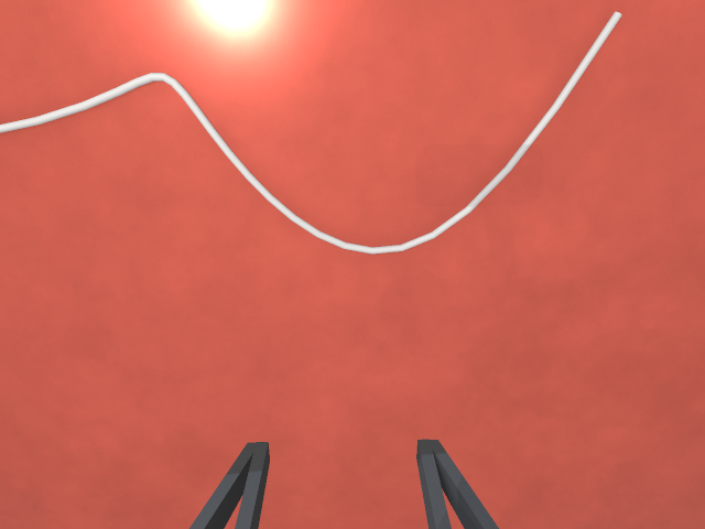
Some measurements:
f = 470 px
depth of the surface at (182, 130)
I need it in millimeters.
That's 334 mm.

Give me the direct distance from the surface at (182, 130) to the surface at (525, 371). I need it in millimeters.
Roughly 350 mm in a straight line.

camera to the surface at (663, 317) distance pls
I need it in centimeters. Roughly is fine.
Its depth is about 41 cm.

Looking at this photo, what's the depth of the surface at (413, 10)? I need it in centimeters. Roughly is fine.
That's 31 cm.

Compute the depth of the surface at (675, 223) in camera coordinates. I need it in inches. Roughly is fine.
Maybe 15 in.

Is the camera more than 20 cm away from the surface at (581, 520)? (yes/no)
yes

